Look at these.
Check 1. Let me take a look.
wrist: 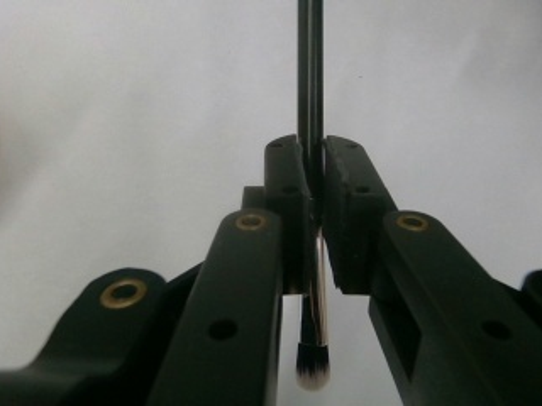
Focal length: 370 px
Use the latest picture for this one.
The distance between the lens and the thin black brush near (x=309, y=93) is 111 mm.
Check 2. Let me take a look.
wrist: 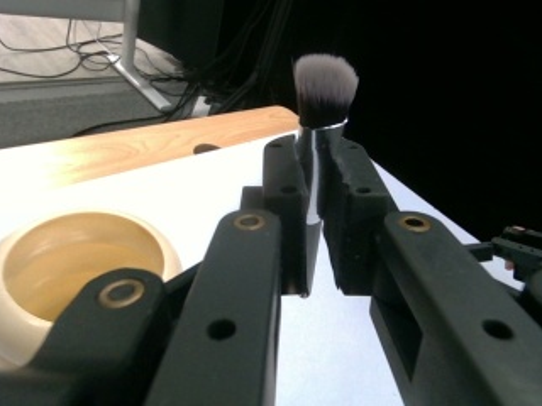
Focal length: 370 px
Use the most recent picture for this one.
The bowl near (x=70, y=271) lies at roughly 239 mm from the camera.
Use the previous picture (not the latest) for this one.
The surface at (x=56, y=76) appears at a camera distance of 209 mm.
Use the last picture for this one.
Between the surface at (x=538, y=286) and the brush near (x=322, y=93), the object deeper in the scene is the brush near (x=322, y=93).
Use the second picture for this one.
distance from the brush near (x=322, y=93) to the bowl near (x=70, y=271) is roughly 214 mm
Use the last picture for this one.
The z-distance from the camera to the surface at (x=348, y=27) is 1320 mm.
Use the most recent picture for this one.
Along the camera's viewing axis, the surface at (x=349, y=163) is 97 mm out.
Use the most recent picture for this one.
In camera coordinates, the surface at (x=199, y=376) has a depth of 47 mm.
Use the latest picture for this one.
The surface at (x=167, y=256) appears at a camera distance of 223 mm.
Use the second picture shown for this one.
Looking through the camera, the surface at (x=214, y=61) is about 1800 mm away.
